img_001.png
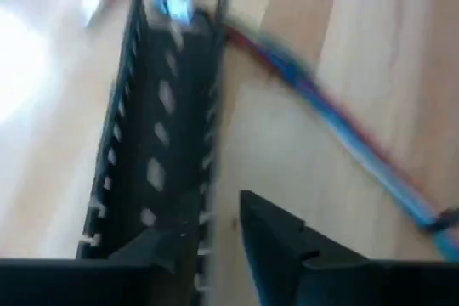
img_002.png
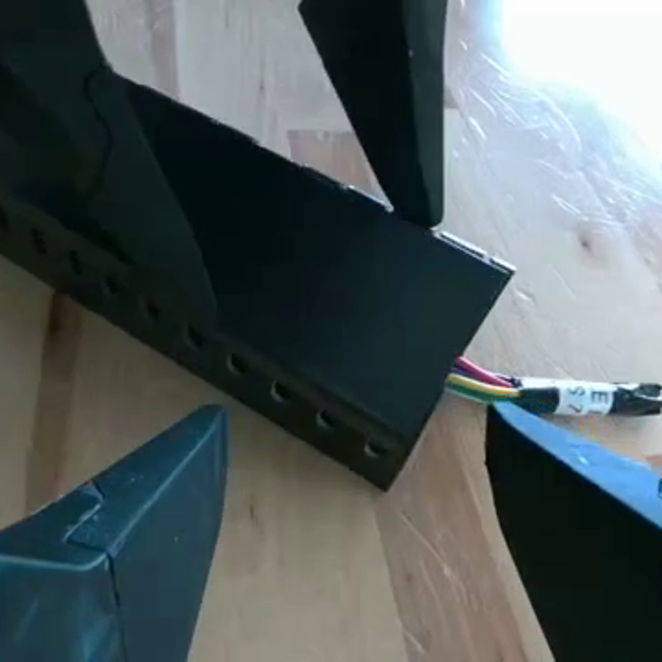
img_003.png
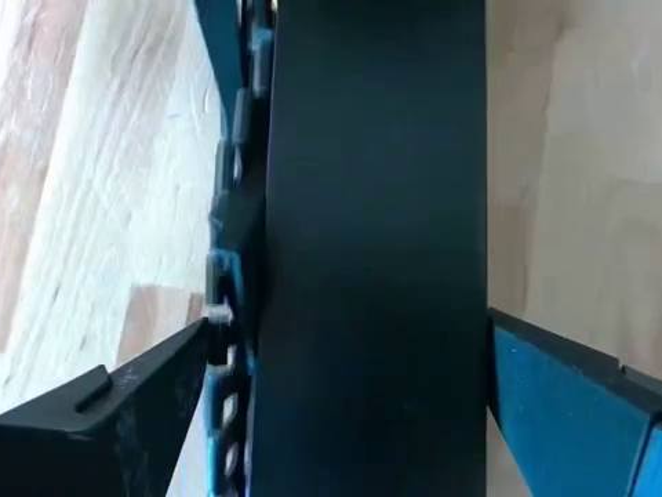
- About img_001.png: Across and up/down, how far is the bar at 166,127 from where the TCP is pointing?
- 2.6 centimeters to the left, then 1.4 centimeters up
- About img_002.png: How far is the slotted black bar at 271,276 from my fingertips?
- 4.9 centimeters
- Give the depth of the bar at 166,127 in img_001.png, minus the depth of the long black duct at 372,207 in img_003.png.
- 6.4 centimeters
